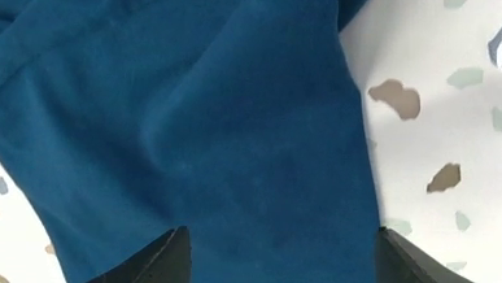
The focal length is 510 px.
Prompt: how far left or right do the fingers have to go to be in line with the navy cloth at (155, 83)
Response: From here, 5.0 centimetres to the left.

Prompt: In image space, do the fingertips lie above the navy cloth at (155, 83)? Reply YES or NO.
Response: NO.

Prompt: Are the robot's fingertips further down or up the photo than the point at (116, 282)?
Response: The robot's fingertips are further up in the photo.

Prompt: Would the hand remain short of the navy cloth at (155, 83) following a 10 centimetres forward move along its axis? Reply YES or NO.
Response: NO

